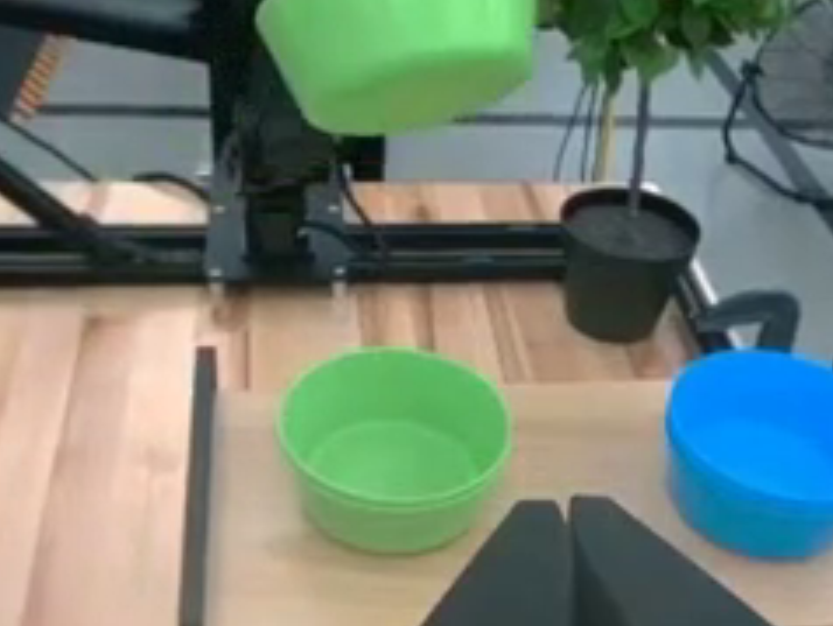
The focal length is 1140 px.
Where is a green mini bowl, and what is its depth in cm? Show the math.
Pixel: (393, 417)
Endpoints: (285, 452), (505, 452)
Size in the image = 505 − 285 = 220 px
Actual size ≈ 11.4 cm
Depth = focal length × actual size ÷ size in the image = 1140 × 11.4 ÷ 220 = 59.1 cm
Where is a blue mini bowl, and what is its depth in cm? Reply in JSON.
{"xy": [775, 428], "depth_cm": 63.1}
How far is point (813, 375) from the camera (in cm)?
62.7
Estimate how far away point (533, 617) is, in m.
0.078
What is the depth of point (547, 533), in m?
0.096
